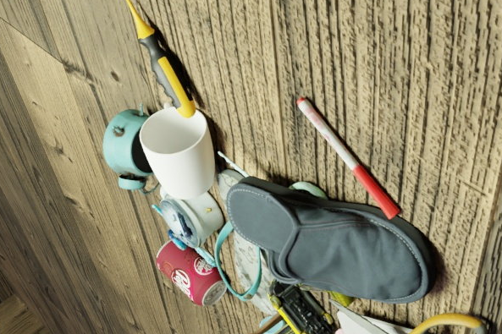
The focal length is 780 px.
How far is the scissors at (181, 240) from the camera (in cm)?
115.9
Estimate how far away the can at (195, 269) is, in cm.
122.2
